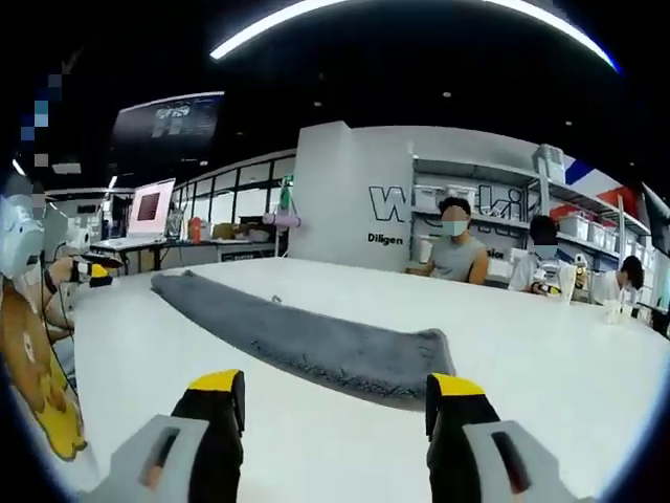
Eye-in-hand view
As for the point at (x=283, y=334) and the point at (x=367, y=210), the farther away is the point at (x=367, y=210).
The point at (x=184, y=280) lies at a distance from the point at (x=367, y=210) of about 8.1 feet.
The distance between the lens and the point at (x=184, y=280) is 1.7 feet.
The distance from the point at (x=406, y=231) to the point at (x=458, y=147) is 4.5 feet.
The distance between the camera and the point at (x=458, y=147) comes out to 7.3 feet.
